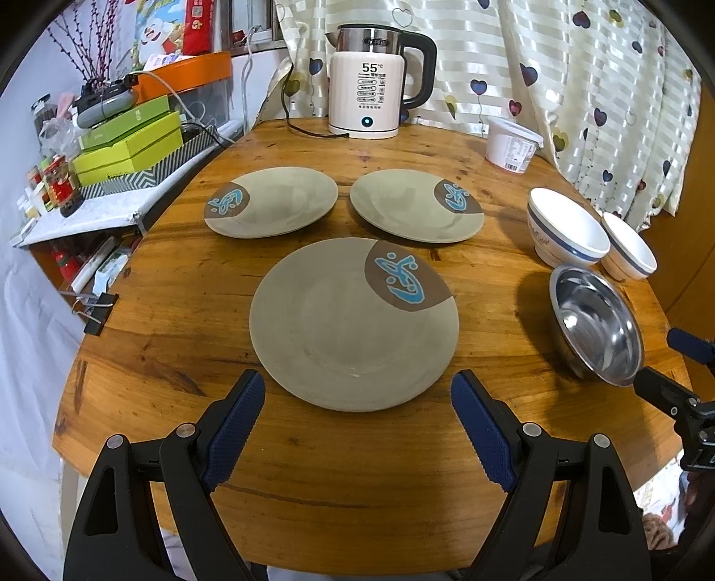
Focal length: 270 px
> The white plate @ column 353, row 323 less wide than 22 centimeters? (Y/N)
Y
